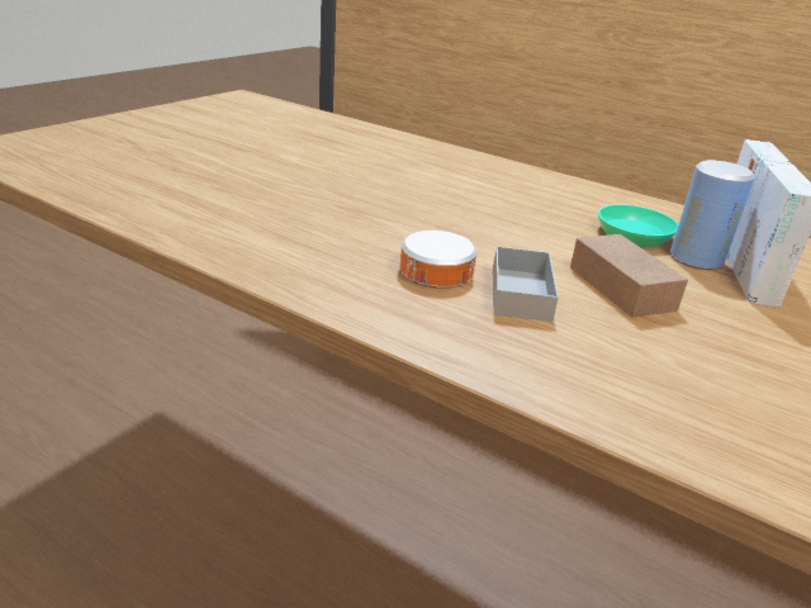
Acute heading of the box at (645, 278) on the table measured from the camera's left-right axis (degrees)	69 deg
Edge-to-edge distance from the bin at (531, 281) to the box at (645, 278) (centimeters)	4cm
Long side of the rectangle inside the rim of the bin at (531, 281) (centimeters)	11cm
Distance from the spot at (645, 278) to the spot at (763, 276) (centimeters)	15cm
